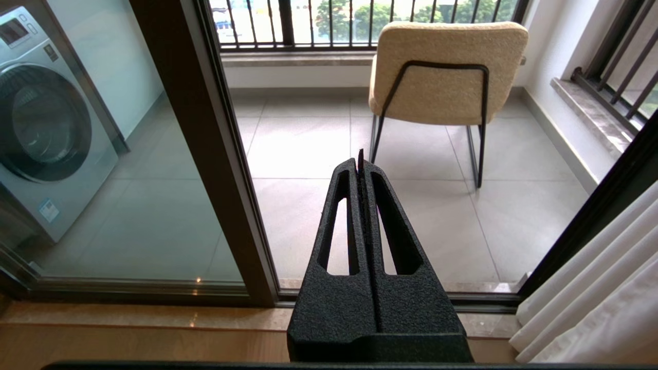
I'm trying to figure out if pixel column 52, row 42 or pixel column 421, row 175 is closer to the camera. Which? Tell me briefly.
The closer one is pixel column 52, row 42.

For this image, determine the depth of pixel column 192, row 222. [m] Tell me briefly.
About 0.94 meters from the camera.

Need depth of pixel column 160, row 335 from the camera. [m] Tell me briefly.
About 1.20 meters from the camera.

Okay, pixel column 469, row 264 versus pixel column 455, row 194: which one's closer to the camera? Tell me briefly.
Pixel column 469, row 264 is the nearer one.

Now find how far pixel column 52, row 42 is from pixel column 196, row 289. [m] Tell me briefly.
Roughly 0.91 meters.

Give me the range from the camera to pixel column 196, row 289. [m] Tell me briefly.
Pixel column 196, row 289 sits about 1.23 meters away.

